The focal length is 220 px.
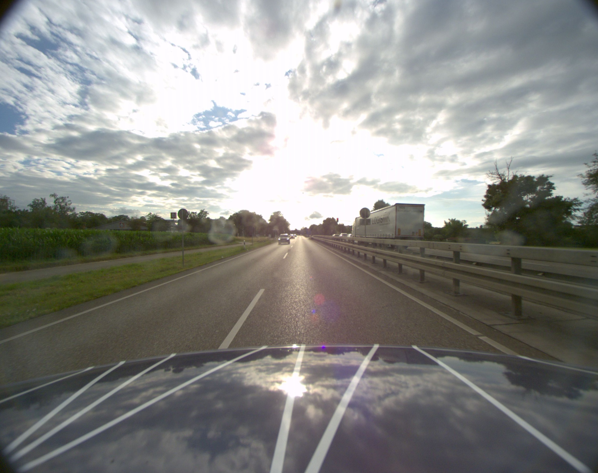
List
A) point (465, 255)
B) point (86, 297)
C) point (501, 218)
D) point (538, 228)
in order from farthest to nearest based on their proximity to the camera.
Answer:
point (501, 218)
point (538, 228)
point (86, 297)
point (465, 255)

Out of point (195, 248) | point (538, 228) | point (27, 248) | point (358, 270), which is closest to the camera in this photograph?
point (358, 270)

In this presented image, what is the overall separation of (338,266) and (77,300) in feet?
29.9

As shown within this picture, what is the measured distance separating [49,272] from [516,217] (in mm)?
31484

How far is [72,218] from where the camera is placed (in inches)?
3054

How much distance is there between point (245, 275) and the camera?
9.20 meters

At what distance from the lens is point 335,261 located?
12.0m

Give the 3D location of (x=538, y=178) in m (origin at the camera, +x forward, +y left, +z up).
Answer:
(17.29, -19.63, 4.72)

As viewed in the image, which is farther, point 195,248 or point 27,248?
point 195,248

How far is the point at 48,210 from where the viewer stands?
247ft

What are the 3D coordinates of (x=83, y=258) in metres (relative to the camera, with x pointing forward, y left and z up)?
(14.12, 13.70, -1.41)

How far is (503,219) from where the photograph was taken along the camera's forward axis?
61.0 feet

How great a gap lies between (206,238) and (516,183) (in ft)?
117

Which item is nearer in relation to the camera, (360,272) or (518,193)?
(360,272)

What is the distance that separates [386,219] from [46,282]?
22.1 m

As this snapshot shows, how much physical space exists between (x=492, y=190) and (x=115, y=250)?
108ft

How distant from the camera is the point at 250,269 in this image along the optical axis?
34.8 ft

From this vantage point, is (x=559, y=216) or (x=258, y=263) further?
(x=559, y=216)

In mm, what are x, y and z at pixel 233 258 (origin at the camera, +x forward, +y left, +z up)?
(16373, 4941, -1613)

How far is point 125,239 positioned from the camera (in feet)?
62.0

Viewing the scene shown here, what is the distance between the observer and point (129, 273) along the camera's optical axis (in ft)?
36.3

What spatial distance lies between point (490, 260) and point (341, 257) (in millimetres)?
10098

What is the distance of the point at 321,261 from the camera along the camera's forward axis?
1230 centimetres
